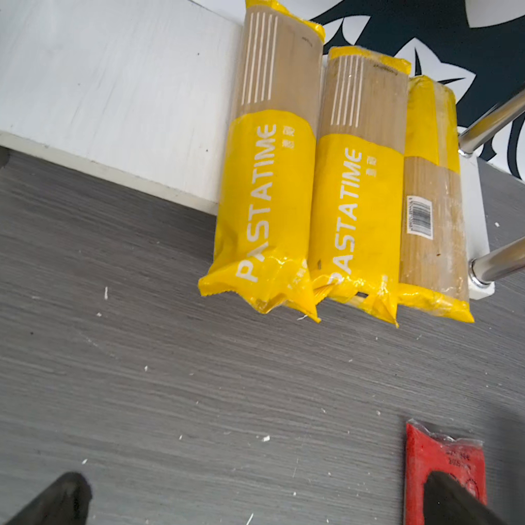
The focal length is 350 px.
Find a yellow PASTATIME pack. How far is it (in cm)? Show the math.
Position in the image: (267, 184)
Endpoints: (256, 310), (284, 111)
Span in the image = √((284 - 256)² + (310 - 111)²) = 201 px
Actual span ≈ 15.2 cm
Distance = focal length × actual span / span in the image = 350 × 15.2 / 201 = 26.5 cm
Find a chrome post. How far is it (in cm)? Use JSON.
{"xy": [504, 261], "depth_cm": 32.5}
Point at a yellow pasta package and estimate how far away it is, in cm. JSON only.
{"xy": [356, 213], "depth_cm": 28.4}
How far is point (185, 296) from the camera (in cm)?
31.2
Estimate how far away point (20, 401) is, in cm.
24.6
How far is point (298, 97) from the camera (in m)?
0.30
